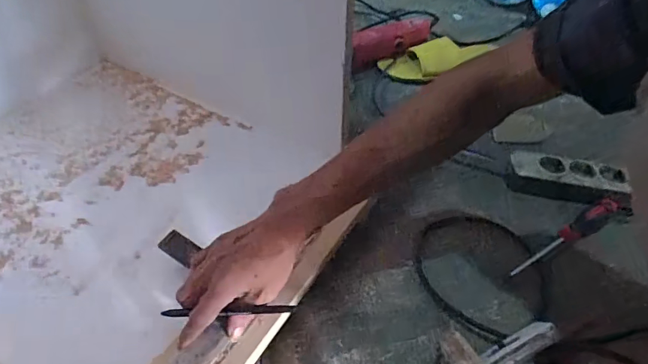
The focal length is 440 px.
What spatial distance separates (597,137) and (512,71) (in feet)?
1.197

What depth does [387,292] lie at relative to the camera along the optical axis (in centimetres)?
54.6

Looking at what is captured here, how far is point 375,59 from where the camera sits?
0.907 meters

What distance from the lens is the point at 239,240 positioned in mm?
442

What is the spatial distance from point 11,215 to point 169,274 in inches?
9.49

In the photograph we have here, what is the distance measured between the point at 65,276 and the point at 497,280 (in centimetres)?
52.8

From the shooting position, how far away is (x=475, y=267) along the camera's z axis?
1.925 ft

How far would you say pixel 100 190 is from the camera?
1.969 ft

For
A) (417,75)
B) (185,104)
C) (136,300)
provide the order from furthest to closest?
(417,75)
(185,104)
(136,300)

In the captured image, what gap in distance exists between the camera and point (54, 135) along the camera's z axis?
2.227ft

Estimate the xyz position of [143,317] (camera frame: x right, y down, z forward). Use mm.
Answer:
(-195, 147, 480)

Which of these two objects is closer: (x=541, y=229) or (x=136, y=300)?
(x=136, y=300)

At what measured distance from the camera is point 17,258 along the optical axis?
0.527m

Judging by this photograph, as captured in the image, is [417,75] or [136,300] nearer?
[136,300]

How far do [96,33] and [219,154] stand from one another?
1.095ft

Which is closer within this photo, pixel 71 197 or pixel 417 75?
pixel 71 197

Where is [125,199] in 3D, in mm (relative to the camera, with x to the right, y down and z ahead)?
(-266, 23, 595)

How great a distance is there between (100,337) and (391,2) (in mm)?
1461

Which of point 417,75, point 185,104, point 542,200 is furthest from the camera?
point 417,75

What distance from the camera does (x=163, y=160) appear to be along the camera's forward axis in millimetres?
643

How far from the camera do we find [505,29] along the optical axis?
1087mm

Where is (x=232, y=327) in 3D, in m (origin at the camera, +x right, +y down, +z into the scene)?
(-0.093, 0.149, 0.453)

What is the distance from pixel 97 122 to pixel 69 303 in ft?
1.027
